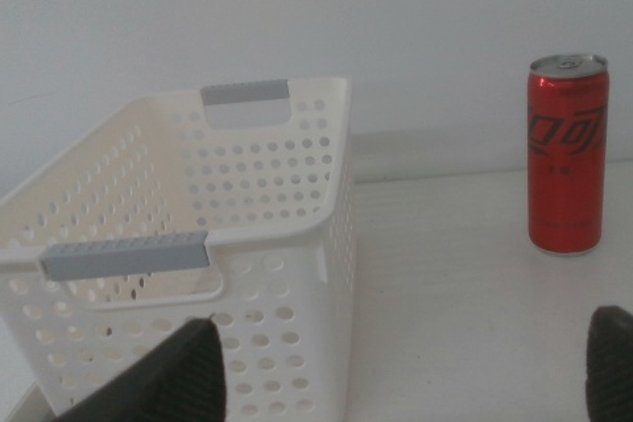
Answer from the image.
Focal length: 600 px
Input: In gripper-forward terms, how far away is the can from the tips?
(a) 11.6 inches (b) 5.8 inches (c) 2.9 inches
Output: a
Input: My fingers vs the can: how far apart, left to right?
(a) 4.8 inches right (b) 4.8 inches left
Output: a
